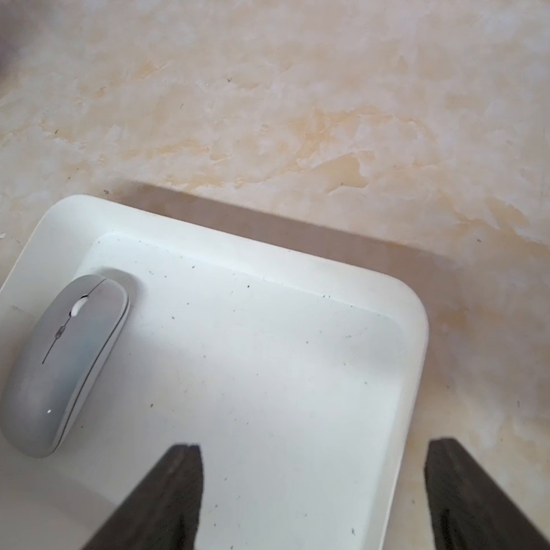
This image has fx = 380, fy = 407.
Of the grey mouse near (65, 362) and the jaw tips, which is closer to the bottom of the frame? The jaw tips.
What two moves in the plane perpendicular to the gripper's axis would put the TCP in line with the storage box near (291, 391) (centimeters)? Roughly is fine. 1 left and 9 down
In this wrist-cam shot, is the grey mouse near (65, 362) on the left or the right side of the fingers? left
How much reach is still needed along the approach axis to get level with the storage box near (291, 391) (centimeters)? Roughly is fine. 11
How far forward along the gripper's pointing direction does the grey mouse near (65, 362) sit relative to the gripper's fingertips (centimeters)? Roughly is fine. 13
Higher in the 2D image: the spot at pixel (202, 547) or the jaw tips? The jaw tips.
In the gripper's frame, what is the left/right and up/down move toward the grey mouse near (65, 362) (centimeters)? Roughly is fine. 15 left and 8 down
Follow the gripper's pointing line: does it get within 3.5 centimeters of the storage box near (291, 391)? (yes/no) No.
